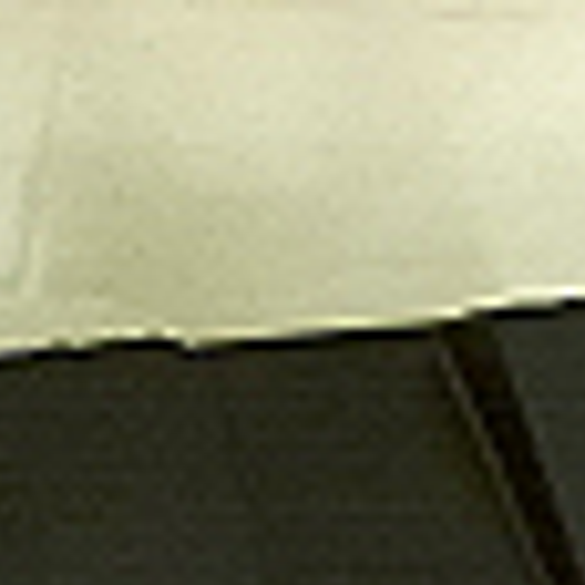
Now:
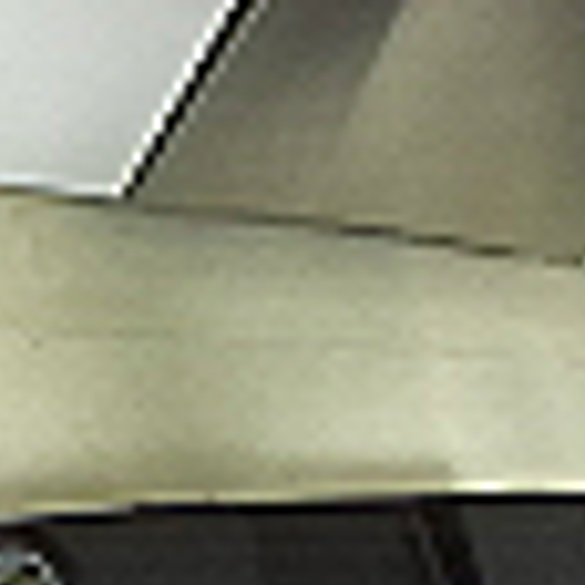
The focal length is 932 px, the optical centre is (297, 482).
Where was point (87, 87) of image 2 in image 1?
out of view
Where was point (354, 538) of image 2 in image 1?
[357, 375]
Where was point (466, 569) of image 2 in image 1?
[508, 402]
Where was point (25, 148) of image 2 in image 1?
out of view
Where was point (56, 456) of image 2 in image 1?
[22, 319]
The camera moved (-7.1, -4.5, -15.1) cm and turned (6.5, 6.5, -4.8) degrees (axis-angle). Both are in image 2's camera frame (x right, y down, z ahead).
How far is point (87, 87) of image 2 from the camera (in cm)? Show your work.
Match in image 1: out of view, so can't triangulate
Depth ≈ 74.4 cm
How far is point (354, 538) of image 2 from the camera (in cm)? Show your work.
Match in image 1: (357, 375)
Lens distortion: small
With the camera's turn undone = (357, 375) rotated by (-6.5, -6.5, 4.8) degrees = (255, 482)
Disparity in x = 255 - 354 = -99 px
Pixels from centre = 255 - 297 = -42 px
Depth = (focal length * move right - pixels from centre * move ahead) / disparity = (932 * (-7.1) - (-42) * (-15.1)) / (-99) = (-6617.2 - 634.2) / (-99) = -7251.4 / (-99) = 73.2 cm
